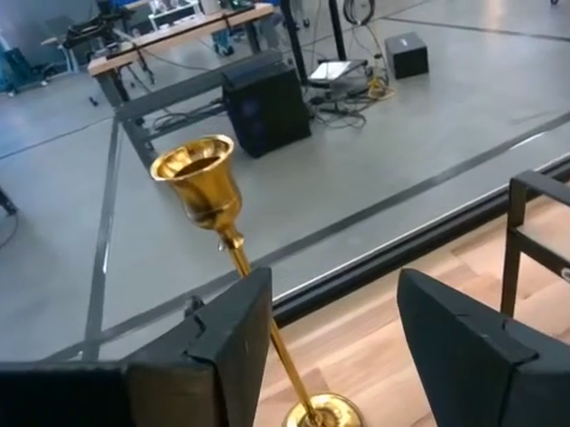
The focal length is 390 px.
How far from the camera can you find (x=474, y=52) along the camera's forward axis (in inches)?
96.97

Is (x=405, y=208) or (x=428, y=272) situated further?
(x=405, y=208)

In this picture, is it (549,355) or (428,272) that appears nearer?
(549,355)

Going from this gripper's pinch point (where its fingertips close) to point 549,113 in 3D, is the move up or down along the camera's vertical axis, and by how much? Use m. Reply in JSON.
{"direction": "up", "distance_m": 0.496}

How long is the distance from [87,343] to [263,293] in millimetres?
1951

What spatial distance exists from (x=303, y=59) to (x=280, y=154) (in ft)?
3.83

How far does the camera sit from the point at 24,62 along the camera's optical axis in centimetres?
420.7

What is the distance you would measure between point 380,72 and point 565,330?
2762 millimetres

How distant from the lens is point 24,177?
3.75 m

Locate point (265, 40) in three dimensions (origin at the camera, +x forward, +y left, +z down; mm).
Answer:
(2592, 129, -1160)

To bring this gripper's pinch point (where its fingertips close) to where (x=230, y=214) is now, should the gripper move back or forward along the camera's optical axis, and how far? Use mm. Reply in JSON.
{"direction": "forward", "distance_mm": 47}

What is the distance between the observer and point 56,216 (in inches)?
114.22

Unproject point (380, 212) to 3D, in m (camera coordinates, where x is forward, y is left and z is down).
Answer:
(1.687, -0.424, -0.003)

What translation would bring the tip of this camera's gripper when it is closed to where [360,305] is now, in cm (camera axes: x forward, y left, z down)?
(27.0, -6.0, 7.2)

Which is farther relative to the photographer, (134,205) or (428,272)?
(134,205)

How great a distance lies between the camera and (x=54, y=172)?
3.60 meters

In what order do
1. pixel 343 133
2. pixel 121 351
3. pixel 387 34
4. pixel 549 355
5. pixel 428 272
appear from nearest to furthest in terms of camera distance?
pixel 549 355, pixel 428 272, pixel 121 351, pixel 343 133, pixel 387 34

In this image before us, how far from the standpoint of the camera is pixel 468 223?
41.4 centimetres

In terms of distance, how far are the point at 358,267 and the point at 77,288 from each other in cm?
211.0

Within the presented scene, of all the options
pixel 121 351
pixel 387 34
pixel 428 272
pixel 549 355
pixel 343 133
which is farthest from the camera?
pixel 387 34

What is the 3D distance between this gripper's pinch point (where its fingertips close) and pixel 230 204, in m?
0.06

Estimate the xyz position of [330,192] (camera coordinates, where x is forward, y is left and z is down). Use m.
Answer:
(1.928, -0.231, -0.104)

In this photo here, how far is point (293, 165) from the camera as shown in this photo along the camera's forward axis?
2259 millimetres

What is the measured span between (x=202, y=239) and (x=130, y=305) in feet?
1.55

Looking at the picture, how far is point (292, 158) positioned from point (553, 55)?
1598 millimetres

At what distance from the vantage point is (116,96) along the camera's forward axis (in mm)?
2513

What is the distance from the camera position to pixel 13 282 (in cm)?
238.3
